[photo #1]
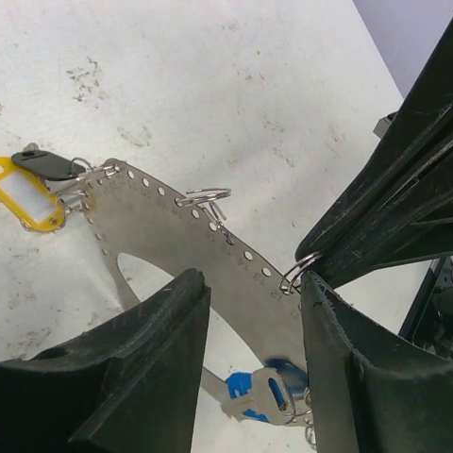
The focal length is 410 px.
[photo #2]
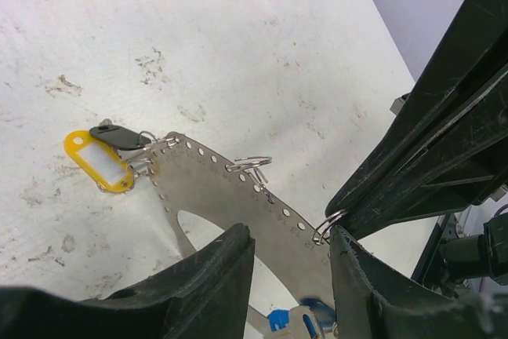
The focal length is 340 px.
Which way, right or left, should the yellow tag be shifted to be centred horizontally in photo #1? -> right
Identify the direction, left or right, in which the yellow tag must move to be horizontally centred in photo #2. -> right
